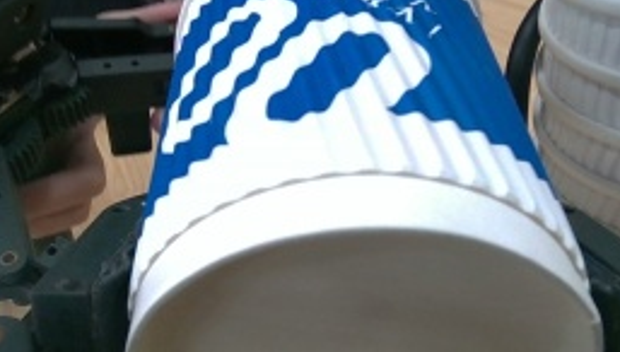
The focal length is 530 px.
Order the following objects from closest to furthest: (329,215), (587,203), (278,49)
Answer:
(329,215) → (278,49) → (587,203)

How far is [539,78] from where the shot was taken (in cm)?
14.1

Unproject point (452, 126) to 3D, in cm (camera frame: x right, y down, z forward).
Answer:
(1.7, -0.6, 6.4)

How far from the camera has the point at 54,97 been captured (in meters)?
0.181

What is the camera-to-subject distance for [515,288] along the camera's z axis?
0.061 m

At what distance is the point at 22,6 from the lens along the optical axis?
0.158m

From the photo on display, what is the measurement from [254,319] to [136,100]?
0.155m

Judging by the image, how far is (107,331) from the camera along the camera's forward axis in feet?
0.217

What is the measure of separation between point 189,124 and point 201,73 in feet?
0.035

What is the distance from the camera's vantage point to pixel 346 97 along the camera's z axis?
65 mm

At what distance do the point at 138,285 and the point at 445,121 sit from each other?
0.139 feet

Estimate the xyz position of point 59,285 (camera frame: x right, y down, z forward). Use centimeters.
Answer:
(-3.1, 1.4, 6.3)

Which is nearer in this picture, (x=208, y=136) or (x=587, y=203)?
(x=208, y=136)

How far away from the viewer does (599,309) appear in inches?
2.86

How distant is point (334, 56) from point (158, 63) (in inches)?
5.73

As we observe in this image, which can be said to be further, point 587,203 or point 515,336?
point 587,203

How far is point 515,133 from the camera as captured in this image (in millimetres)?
71

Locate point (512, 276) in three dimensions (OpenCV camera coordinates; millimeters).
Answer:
(23, 11, 60)

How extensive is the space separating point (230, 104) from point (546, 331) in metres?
0.050

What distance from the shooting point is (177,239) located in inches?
2.39

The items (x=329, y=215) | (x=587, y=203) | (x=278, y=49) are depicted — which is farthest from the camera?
(x=587, y=203)

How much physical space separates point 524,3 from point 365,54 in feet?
1.335
